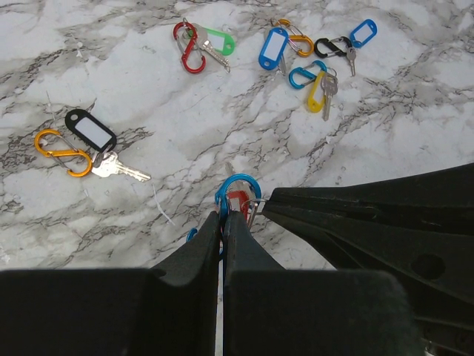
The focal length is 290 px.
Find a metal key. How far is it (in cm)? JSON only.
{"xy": [329, 81], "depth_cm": 32.7}
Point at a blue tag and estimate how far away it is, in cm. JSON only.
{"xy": [367, 26], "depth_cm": 35.5}
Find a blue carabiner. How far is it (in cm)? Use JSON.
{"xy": [301, 70], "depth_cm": 31.7}
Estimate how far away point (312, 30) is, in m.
0.334
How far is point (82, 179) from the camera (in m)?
0.251
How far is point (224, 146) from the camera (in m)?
0.290
